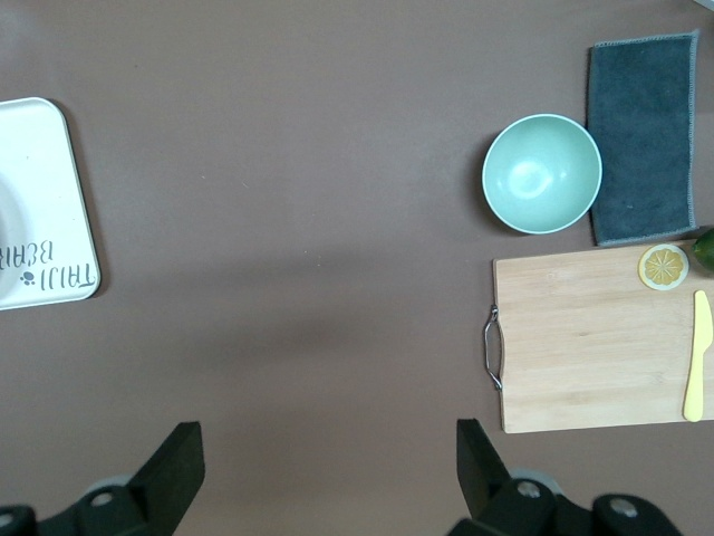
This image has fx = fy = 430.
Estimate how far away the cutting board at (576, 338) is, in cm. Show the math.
True span ≈ 23.7 cm
Opposite edges: (504, 343), (692, 330)
Span in the image = √((692 - 504)² + (343 - 330)²) = 188 px
Distance from the camera = focal length × true span / span in the image = 430 × 23.7 / 188 = 54.2 cm
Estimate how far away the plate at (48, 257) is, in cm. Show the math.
True span ≈ 26.5 cm
Opposite edges: (50, 103), (50, 303)
Span in the image = 303 - 103 = 200 px
Distance from the camera = focal length × true span / span in the image = 430 × 26.5 / 200 = 57.0 cm
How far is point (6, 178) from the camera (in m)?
0.57
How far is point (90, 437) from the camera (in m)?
0.62
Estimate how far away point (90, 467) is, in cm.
62.9
